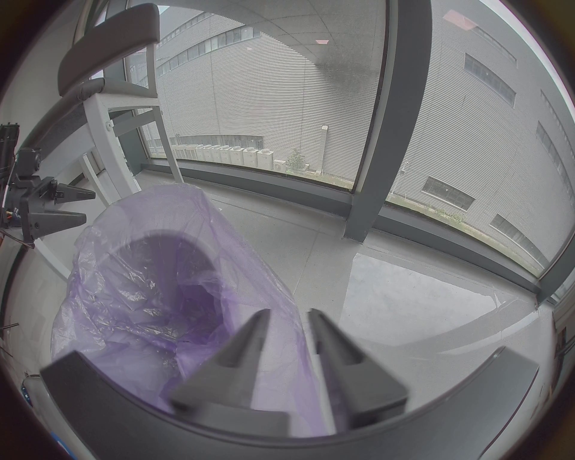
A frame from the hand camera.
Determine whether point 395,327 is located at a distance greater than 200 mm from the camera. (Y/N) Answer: Y.
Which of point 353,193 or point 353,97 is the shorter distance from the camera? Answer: point 353,97
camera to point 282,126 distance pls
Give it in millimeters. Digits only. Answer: 451
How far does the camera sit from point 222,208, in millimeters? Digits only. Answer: 537
